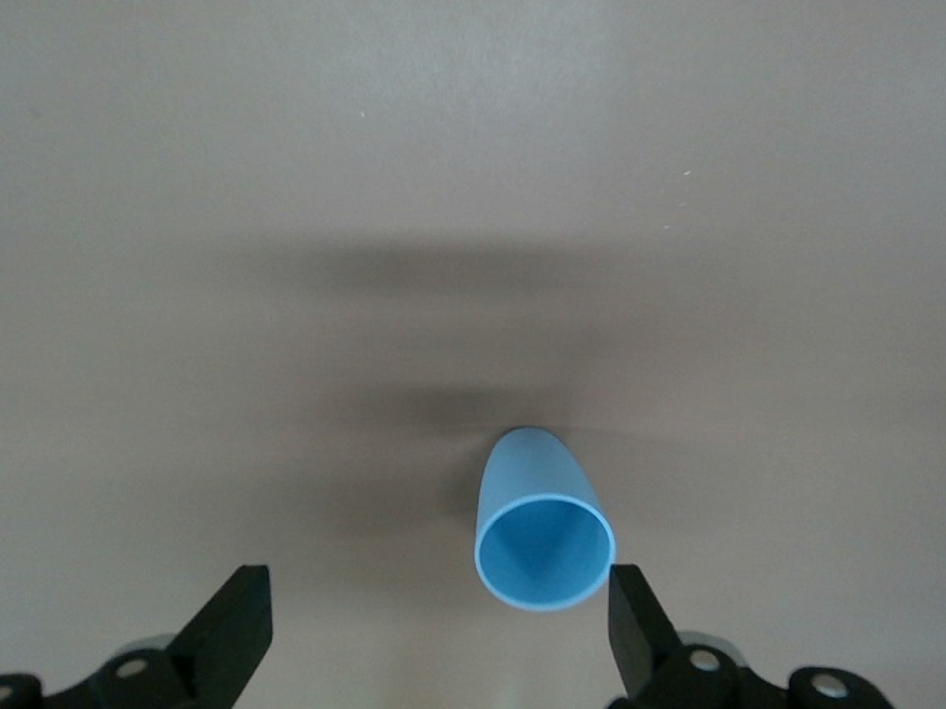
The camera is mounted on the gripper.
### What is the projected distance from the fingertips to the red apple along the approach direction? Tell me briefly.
I can't find the red apple in this picture.

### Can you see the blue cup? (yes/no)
yes

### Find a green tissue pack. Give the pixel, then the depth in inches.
This image doesn't seem to have a green tissue pack in it.

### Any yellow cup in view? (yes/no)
no

